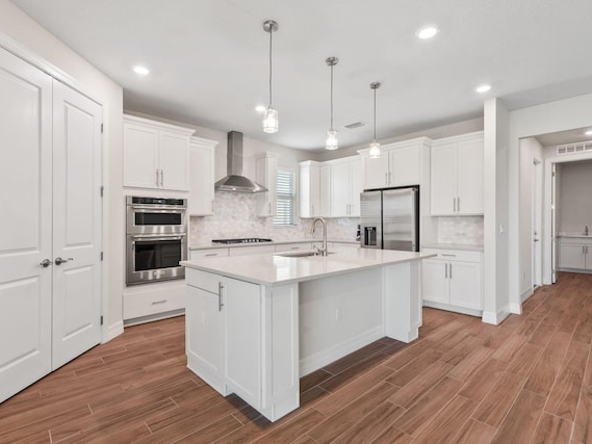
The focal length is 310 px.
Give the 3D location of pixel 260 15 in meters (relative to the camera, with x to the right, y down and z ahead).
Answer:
(-0.26, -1.48, 2.23)

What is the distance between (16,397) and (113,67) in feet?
9.28

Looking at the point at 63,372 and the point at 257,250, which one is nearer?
the point at 63,372

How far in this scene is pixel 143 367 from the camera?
2.58 metres

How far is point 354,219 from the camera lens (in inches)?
245

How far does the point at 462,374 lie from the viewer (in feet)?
8.28

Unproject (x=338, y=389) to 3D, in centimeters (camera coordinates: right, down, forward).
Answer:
(31, 122, 228)

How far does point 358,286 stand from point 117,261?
99.5 inches

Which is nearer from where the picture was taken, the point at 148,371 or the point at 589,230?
the point at 148,371

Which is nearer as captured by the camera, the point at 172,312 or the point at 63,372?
the point at 63,372

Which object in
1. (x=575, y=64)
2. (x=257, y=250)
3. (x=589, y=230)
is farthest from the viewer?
(x=589, y=230)

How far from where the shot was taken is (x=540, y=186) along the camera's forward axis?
5559 millimetres

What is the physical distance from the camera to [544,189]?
18.7 ft

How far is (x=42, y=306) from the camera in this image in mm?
2332

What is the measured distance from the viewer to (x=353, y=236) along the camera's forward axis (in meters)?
6.26

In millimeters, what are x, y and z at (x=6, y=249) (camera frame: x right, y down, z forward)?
(-1946, 182, 2043)

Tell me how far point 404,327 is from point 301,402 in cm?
149

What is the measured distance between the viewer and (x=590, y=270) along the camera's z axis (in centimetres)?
689

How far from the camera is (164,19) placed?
7.44 ft

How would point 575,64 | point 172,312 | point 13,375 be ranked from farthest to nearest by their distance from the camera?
point 172,312 → point 575,64 → point 13,375

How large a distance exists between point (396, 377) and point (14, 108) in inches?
133

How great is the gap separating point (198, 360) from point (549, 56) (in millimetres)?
3957

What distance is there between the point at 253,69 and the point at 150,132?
157cm
